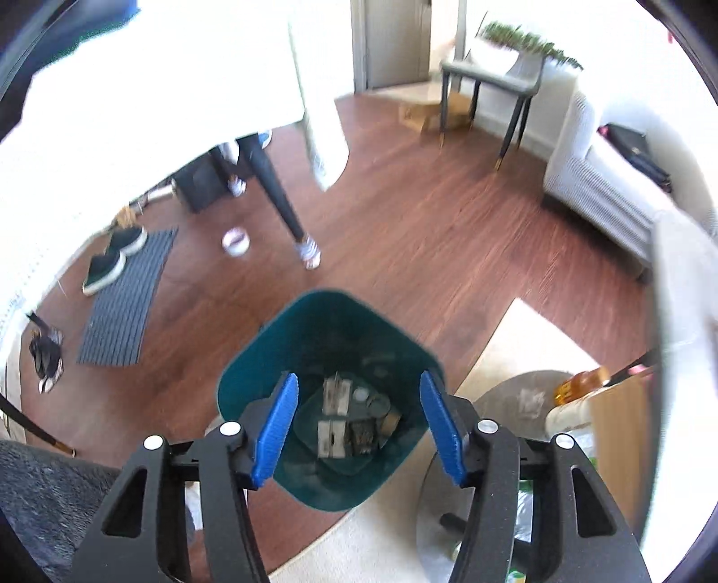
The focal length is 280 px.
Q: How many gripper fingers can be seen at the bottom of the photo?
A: Two gripper fingers can be seen.
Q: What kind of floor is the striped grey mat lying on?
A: A reddish-brown wood-look floor
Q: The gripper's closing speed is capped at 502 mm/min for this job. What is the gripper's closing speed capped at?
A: The closing speed is capped at 502 mm/min.
Q: Which of these two is further from the camera: the low round side table located at (507, 390), the cream rug located at (530, 332)?
A: cream rug
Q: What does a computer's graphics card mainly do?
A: It processes and produces the images shown on the screen.
Q: How far back from the lens is the dark green trash bin located at (251, 372)? In cm, please. Number only.
A: 34.5
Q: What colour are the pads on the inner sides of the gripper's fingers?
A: Blue
